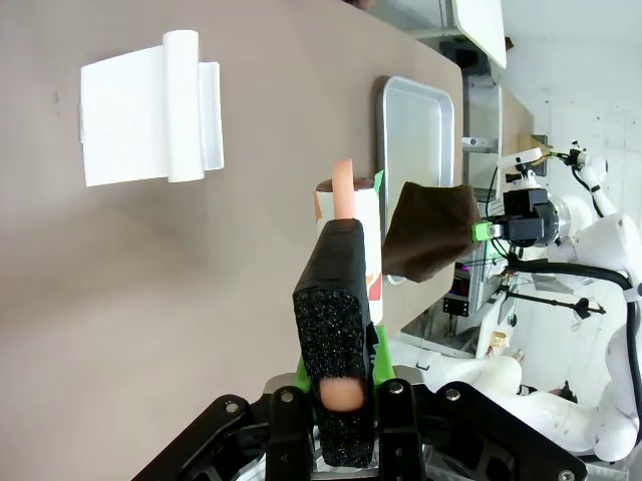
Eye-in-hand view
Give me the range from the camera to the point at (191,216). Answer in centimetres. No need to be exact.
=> Maybe 34 centimetres.
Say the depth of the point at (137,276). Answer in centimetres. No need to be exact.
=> I'd say 30 centimetres.
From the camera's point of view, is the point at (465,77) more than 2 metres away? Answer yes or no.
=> Yes
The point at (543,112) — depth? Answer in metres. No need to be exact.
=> Around 3.11 metres.
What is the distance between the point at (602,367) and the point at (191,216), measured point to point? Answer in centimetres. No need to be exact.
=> Best guess: 430 centimetres.
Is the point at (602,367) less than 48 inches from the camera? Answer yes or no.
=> No
